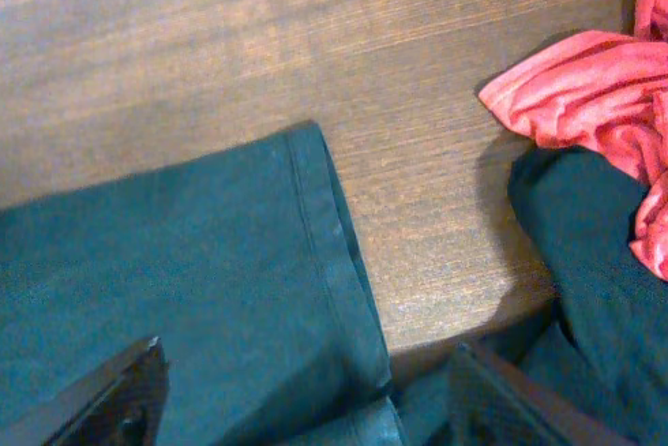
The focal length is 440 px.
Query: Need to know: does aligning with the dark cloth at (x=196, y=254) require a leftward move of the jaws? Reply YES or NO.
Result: YES
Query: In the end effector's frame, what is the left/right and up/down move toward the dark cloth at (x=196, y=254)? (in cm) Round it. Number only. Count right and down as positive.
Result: [-8, 9]
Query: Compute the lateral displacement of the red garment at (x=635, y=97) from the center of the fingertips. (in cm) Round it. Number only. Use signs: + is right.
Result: 21
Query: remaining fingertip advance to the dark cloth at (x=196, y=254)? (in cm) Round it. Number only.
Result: 18
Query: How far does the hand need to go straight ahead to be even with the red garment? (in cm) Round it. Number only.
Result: 21
